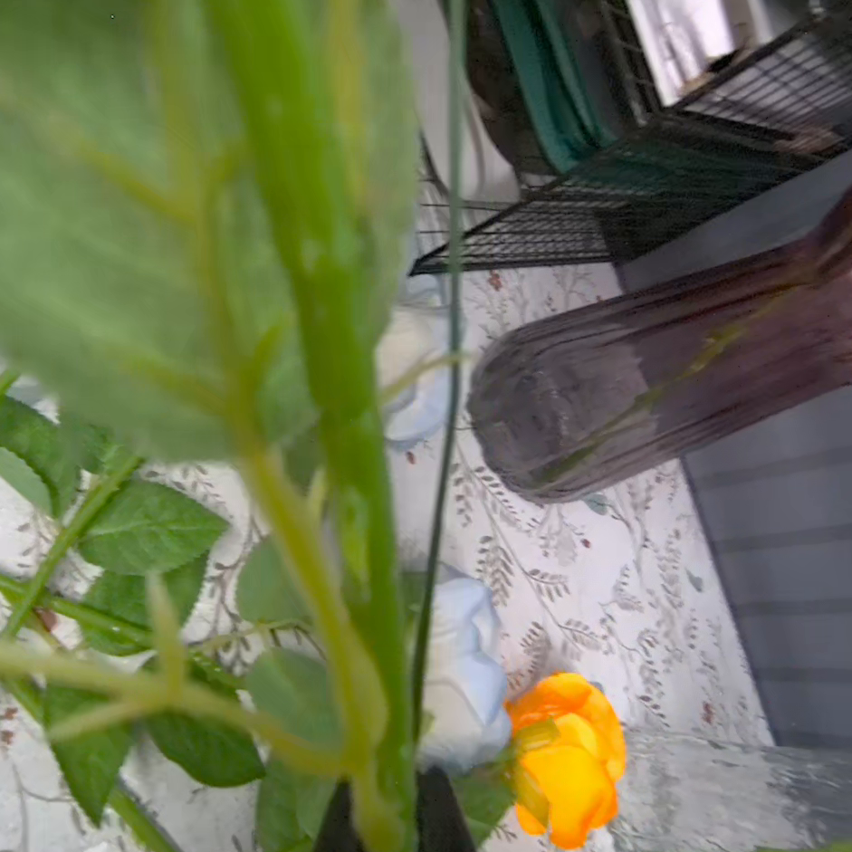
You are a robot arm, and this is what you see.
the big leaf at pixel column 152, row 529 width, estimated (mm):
33
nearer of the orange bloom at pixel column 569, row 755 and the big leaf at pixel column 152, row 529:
big leaf
